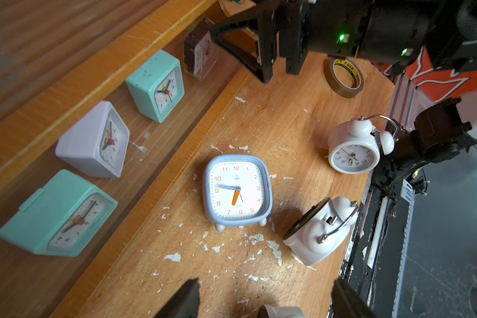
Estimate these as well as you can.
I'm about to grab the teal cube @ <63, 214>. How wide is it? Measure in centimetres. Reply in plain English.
Close to 6.6cm.
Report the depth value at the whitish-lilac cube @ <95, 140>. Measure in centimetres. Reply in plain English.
Estimated at 18.4cm.
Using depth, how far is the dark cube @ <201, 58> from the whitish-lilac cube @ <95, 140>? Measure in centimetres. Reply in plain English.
Close to 18.2cm.
